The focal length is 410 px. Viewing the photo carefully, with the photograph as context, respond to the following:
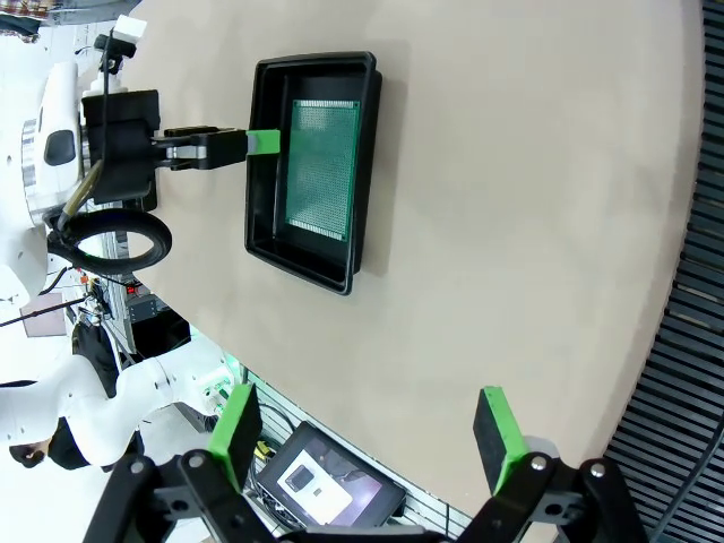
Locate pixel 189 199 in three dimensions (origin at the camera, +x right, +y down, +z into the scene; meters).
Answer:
(-0.249, -0.121, 0.544)

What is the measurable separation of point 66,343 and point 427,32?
3.256 meters

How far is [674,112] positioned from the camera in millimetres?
160

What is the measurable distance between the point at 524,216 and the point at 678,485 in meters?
0.208

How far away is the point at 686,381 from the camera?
17.0cm

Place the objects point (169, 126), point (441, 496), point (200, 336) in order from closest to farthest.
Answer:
point (441, 496)
point (169, 126)
point (200, 336)

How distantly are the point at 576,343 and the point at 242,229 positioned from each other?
375 millimetres

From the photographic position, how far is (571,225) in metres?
0.222

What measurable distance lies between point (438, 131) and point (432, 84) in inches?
1.39

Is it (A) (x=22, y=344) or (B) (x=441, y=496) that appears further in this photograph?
(A) (x=22, y=344)

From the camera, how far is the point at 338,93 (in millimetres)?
316

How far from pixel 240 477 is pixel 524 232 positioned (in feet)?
0.716

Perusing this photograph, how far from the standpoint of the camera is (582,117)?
0.653ft

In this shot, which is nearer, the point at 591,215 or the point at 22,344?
the point at 591,215

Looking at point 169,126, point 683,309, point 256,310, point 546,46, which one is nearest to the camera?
point 683,309

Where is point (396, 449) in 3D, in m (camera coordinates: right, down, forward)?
(0.035, 0.164, 0.376)

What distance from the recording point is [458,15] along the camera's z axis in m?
0.229

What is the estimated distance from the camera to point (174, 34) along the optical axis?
489 mm

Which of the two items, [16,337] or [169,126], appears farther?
[16,337]

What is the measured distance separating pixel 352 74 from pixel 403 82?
0.051 m

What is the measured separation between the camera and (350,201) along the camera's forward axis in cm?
30.2

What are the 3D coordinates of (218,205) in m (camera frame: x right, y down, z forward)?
(-0.182, -0.099, 0.490)

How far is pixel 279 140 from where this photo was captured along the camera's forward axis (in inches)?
14.27
